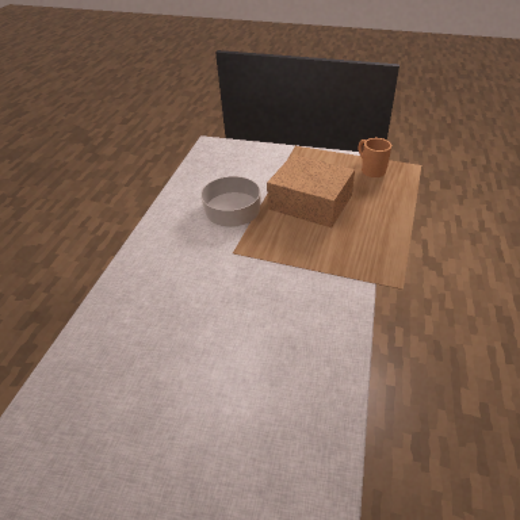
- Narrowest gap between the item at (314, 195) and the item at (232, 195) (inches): 0.6
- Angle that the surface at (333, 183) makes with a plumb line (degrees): 89
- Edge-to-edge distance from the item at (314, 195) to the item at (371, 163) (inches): 3.9
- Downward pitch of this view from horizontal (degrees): 44
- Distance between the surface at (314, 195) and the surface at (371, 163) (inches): 9.8
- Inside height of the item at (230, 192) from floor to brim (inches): 1.8
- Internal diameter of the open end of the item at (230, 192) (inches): 5.2
